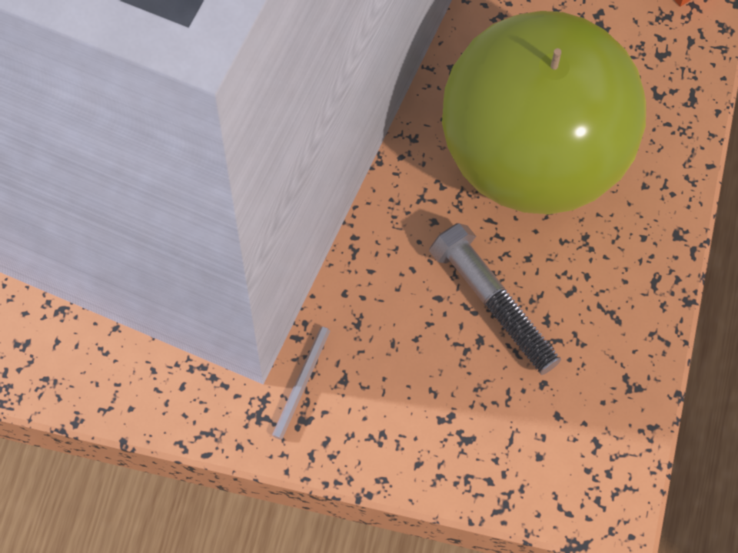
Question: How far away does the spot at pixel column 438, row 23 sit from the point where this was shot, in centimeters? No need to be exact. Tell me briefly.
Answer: 64 cm.

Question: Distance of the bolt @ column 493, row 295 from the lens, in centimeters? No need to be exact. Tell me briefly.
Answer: 59 cm from the camera.

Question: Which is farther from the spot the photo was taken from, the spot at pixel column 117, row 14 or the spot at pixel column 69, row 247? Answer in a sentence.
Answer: It would be the spot at pixel column 69, row 247.

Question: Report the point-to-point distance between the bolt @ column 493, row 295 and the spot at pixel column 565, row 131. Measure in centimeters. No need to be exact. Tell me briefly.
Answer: Roughly 7 cm.

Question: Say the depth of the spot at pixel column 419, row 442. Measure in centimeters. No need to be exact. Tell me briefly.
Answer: Roughly 58 cm.

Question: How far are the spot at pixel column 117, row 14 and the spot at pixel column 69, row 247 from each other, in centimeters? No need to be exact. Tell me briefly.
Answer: About 16 cm.

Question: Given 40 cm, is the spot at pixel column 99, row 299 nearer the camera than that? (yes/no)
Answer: No

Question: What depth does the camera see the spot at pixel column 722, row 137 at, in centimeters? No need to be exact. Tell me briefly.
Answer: Approximately 63 cm.

